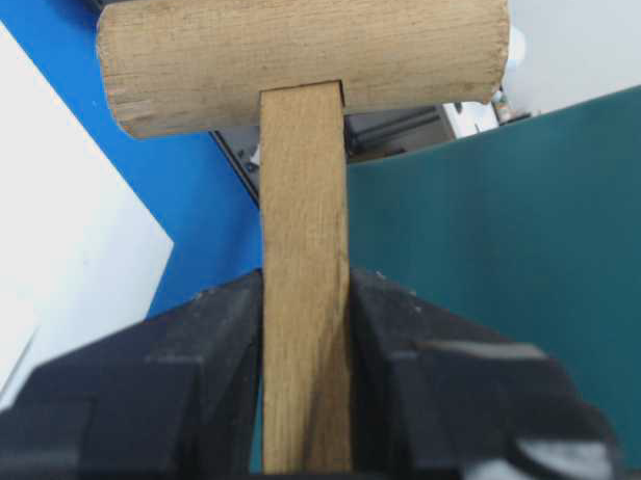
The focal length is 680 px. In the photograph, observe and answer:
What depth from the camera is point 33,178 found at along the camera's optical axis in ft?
1.288

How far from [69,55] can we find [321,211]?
420 mm

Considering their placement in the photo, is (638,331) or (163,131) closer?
(163,131)

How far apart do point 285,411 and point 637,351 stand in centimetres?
32.8

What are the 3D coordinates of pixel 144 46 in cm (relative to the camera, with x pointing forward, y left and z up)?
(15.2, 4.0, 4.3)

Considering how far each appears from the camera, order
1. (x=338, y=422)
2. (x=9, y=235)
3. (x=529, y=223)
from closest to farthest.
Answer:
(x=338, y=422)
(x=9, y=235)
(x=529, y=223)

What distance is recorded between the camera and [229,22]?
0.151m

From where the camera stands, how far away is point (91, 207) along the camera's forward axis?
0.432 m

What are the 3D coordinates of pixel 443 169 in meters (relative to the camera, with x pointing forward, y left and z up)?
(0.613, -0.111, 0.063)

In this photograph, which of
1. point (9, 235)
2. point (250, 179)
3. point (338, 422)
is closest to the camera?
point (338, 422)

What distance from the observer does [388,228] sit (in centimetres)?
59.5

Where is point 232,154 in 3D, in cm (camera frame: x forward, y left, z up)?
(68.2, 8.9, 8.6)

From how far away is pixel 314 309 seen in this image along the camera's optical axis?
13.6 cm

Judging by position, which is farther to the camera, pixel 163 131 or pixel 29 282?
pixel 29 282

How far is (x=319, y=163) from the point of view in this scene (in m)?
0.145

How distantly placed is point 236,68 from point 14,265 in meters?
0.257

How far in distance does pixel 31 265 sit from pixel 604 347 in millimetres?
335

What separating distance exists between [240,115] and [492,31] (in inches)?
2.34

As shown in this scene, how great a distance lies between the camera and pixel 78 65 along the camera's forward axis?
501mm

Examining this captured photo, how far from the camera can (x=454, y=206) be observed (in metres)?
0.569

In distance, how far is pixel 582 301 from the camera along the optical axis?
1.437 ft

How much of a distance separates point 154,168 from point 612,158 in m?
0.356

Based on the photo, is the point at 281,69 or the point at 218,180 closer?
the point at 281,69
